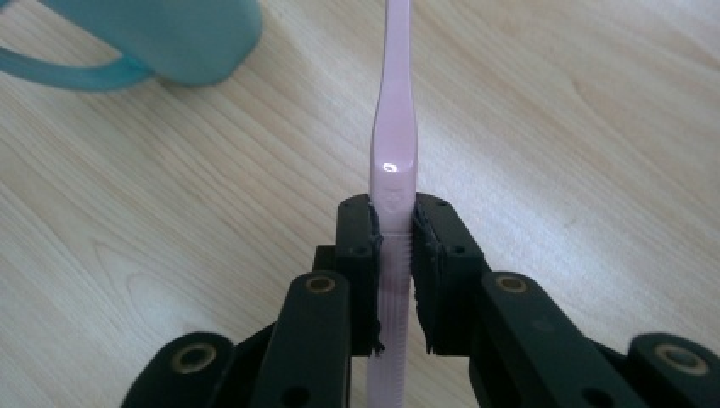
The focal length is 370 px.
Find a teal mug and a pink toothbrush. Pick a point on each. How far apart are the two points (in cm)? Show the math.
Teal mug: pixel (172, 38), depth ≈ 16.2 cm
Pink toothbrush: pixel (394, 143), depth ≈ 9.6 cm
Offset across the image ≈ 10.8 cm
Depth offset = 16.2 - 9.6 = 6.6 cm
Distance = sqrt(offset across the image^2 + depth offset^2) = sqrt(10.8^2 + 6.6^2) = 12.7 cm
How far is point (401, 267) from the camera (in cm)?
10.2
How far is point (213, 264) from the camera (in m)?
0.200
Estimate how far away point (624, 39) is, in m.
0.199
